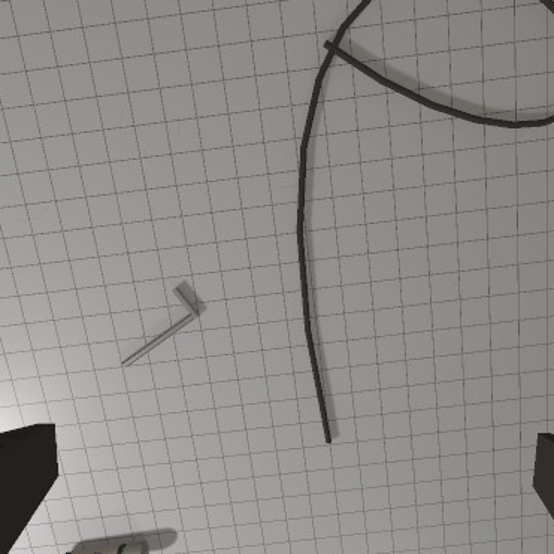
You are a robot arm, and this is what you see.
approach-axis distance from the fingertips to the battery ... 23 cm
sideways offset of the battery from fingertips ... left: 13 cm
remaining stroke from fingertips to the hex key ... 23 cm
